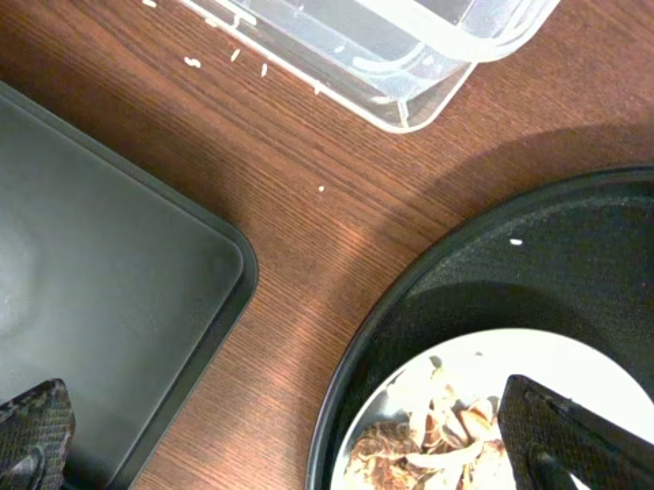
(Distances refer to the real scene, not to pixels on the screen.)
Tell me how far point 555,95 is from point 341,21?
128 mm

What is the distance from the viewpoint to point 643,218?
26.3 cm

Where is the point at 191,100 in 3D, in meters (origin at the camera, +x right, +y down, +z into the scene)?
(-0.075, -0.080, 0.238)

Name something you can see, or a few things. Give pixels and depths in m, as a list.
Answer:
- shallow black tray [17, 247]: 0.228 m
- round tray [398, 312]: 0.250 m

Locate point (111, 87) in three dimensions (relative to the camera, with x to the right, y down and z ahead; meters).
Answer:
(-0.119, -0.086, 0.233)

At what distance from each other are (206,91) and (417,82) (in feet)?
0.38

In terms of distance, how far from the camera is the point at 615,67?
0.866ft

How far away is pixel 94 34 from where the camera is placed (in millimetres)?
231

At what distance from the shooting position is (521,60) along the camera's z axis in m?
0.26

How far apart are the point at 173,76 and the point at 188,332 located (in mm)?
142

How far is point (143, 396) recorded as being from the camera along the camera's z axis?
0.24 m

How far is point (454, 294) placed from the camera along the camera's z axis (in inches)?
9.97

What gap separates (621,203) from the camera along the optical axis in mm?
260

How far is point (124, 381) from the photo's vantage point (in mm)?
237

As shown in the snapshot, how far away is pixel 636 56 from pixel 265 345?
268 mm
